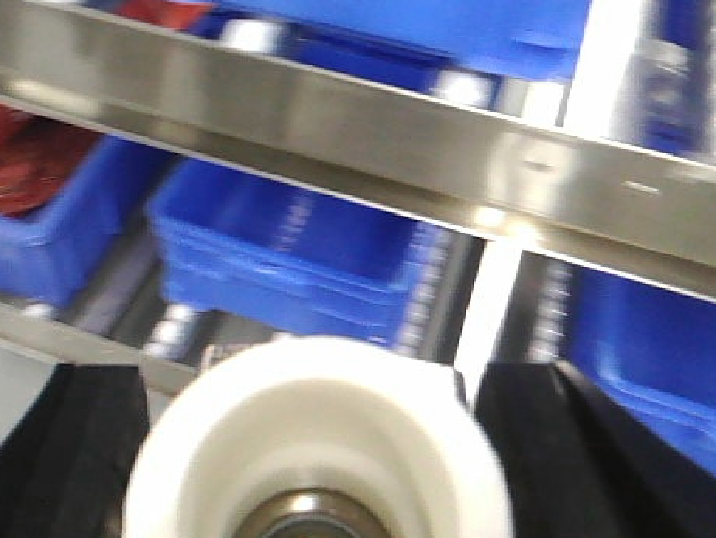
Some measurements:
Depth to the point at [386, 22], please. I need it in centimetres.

49.7 cm

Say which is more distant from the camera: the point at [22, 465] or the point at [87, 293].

The point at [87, 293]

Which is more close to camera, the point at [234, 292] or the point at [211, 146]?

The point at [211, 146]

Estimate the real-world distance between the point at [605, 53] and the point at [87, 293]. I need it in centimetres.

72.8 cm

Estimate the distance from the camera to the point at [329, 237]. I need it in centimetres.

102.5 cm

